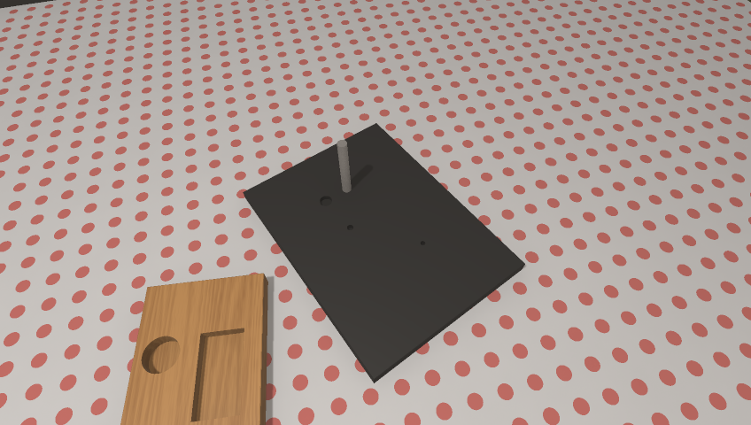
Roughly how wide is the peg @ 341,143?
0.8 cm

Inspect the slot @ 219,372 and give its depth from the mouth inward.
0.9 cm

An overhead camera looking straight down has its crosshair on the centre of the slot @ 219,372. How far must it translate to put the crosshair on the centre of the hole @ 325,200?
16.2 cm

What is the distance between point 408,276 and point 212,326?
15.0 cm

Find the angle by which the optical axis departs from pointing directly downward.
35°

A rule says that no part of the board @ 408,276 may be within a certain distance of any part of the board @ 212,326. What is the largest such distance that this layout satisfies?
2.3 cm

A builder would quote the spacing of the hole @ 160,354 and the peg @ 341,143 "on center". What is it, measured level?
19.5 cm

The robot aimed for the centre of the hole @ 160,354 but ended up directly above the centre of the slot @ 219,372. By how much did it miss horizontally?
4.5 cm

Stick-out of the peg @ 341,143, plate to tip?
5.9 cm

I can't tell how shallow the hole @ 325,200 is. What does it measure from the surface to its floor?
0.5 cm

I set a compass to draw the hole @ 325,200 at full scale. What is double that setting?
1.1 cm

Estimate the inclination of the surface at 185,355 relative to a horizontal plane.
0°

